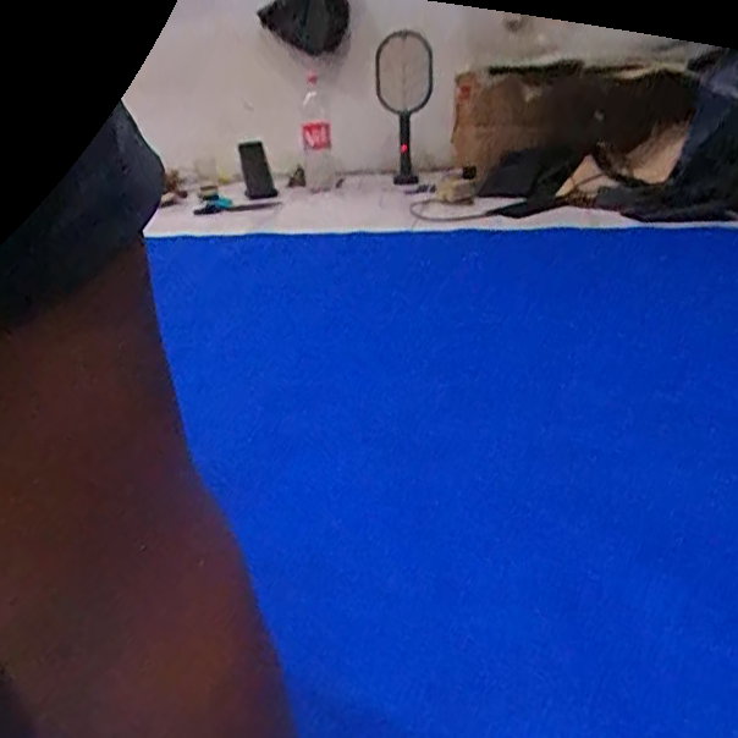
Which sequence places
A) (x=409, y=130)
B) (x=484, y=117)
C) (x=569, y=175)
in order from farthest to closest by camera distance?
1. (x=409, y=130)
2. (x=484, y=117)
3. (x=569, y=175)

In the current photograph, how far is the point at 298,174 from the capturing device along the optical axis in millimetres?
1806

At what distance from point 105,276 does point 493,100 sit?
1480mm

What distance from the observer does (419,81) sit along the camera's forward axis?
65.83 inches

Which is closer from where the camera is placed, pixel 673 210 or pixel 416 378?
pixel 673 210

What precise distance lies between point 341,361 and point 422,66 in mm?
768

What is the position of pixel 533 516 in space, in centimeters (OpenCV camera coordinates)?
(34.6, 31.0, 146.1)

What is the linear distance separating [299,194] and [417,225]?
40.5cm

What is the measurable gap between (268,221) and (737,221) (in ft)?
3.784

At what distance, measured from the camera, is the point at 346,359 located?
6.208 feet

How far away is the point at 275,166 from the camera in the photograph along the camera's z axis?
1.841 metres

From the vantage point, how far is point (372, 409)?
73.19 inches

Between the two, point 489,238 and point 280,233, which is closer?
point 489,238

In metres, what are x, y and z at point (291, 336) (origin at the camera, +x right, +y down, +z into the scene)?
(-0.221, -0.092, 1.974)

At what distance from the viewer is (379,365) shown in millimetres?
1830

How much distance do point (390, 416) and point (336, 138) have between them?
2.498ft

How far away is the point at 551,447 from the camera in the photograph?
5.061 ft

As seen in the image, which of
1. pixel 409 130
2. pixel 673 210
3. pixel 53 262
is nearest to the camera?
pixel 53 262

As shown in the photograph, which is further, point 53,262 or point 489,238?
point 489,238

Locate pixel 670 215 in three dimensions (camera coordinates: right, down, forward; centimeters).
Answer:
(56.6, -28.8, 130.3)

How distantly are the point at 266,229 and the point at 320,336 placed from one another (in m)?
0.331

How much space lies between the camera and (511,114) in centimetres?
150.6

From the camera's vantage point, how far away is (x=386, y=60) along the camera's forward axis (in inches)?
68.05
